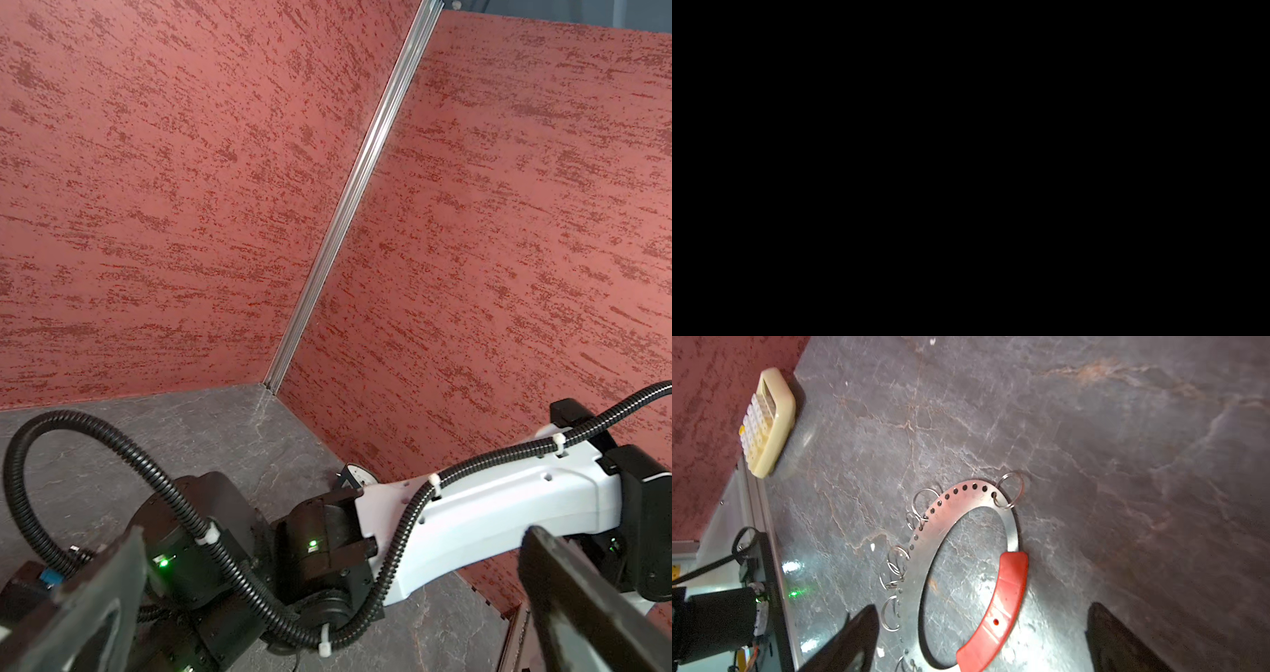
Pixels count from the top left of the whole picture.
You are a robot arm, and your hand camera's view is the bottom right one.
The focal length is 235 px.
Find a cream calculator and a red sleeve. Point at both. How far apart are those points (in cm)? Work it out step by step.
Cream calculator: at (768, 424), depth ≈ 32.7 cm
Red sleeve: at (996, 616), depth ≈ 14.0 cm
Difference in the image plane ≈ 34.1 cm
Depth difference = 32.7 − 14.0 = 18.7 cm
Total distance = √(difference in the image plane² + depth difference²) = √(34.1² + 18.7²) = 38.9 cm
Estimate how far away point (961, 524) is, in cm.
16.8
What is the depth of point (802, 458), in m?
0.313
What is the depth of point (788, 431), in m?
0.335
